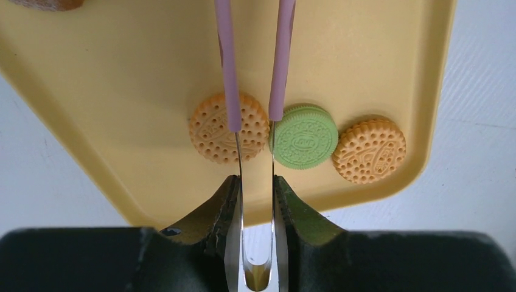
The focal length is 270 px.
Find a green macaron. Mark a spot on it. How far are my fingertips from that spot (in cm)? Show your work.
Where the fingertips would meet: pixel (259, 181), depth: about 14.9 cm
Green macaron: pixel (306, 133), depth: about 16.5 cm
Forward = object depth - fingertip depth = 16.5 - 14.9 = 1.6 cm
Right of the fingertips: about 3.0 cm
Down from the fingertips: about -2.8 cm
Total distance = sqrt(forward^2 + right^2 + down^2) = sqrt(1.6^2 + 3.0^2 + (-2.8)^2) = 4.4 cm
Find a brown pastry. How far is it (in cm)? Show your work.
Location: (370, 153)
Edge pixels: (335, 168), (403, 134)
Size in pixels = sqrt((403 - 335)^2 + (168 - 134)^2) = 76 px
Real size: about 4.7 cm
Distance from the camera = focal length * real size / size in pixels = 270 * 4.7 / 76 = 16.7 cm
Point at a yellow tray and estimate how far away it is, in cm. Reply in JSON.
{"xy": [110, 64], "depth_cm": 14.1}
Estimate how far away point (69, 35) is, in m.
0.132
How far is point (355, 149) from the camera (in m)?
0.171
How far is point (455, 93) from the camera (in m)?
0.166
